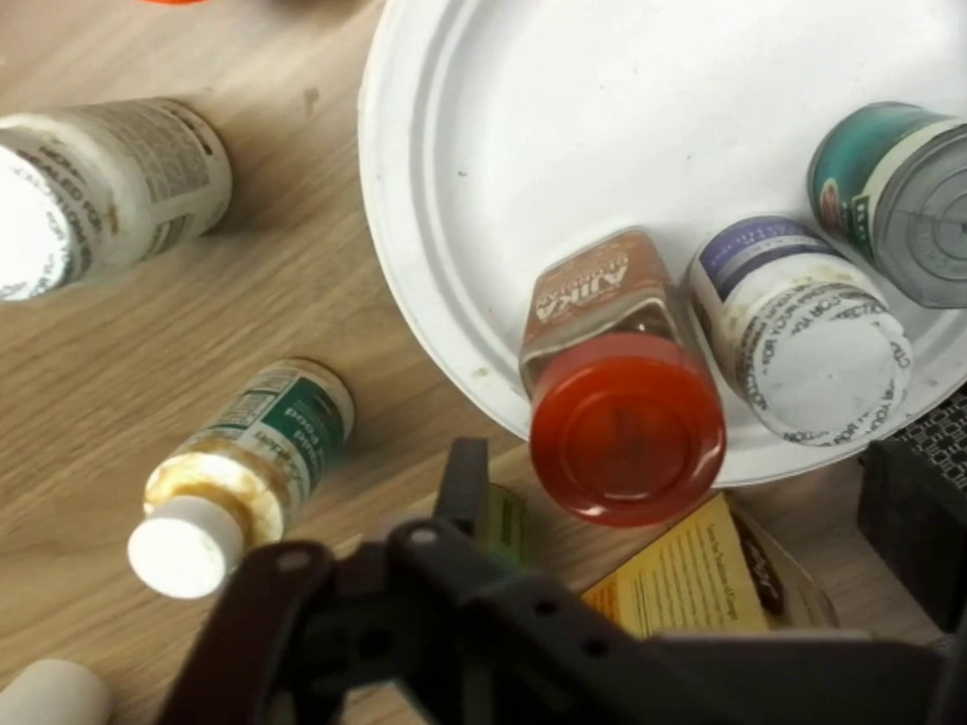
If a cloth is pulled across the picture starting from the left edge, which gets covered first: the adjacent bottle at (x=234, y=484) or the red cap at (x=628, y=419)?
the adjacent bottle
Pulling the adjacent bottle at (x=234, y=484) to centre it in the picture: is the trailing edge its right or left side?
left
